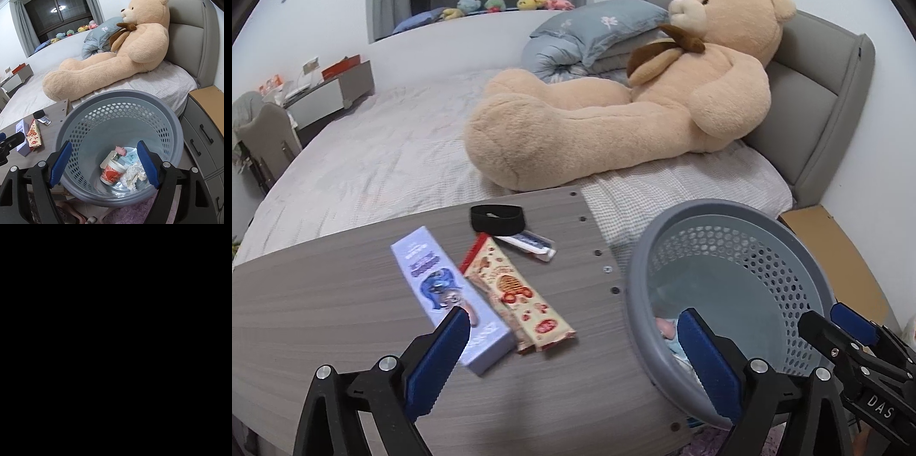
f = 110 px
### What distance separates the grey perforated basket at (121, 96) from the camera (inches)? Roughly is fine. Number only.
11

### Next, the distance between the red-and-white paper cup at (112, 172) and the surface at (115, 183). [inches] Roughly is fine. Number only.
2

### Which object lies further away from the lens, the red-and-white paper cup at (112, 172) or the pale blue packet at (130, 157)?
pale blue packet

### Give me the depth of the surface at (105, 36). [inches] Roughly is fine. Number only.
33

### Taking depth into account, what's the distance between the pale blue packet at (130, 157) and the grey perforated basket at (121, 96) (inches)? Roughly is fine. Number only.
9

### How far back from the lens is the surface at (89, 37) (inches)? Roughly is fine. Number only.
41

